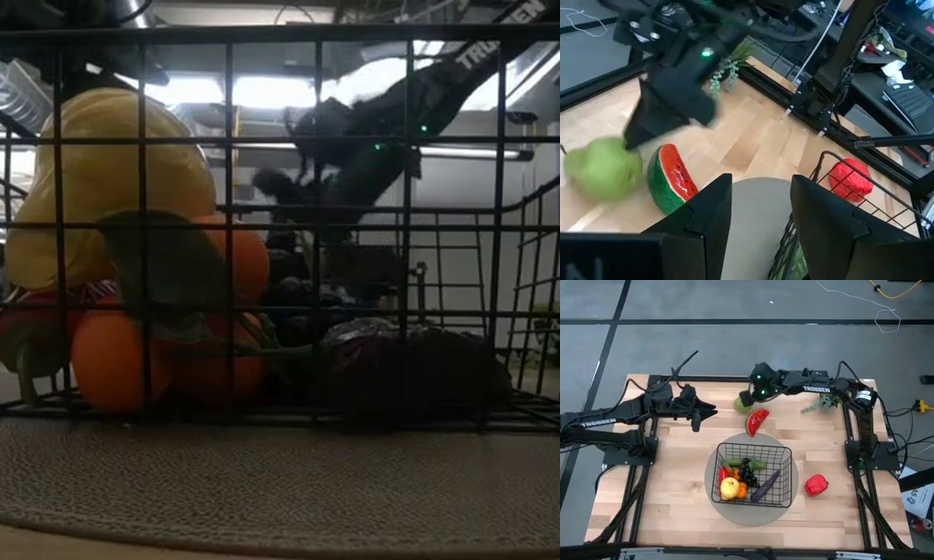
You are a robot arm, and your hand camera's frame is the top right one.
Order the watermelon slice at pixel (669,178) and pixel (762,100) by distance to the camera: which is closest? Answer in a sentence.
Out of the watermelon slice at pixel (669,178) and pixel (762,100), closest to the camera is the watermelon slice at pixel (669,178).
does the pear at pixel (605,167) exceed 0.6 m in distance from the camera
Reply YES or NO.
NO.
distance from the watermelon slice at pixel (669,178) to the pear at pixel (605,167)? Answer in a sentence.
The actual distance between the watermelon slice at pixel (669,178) and the pear at pixel (605,167) is close to 0.084 m.
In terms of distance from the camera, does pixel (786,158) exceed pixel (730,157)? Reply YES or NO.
YES.
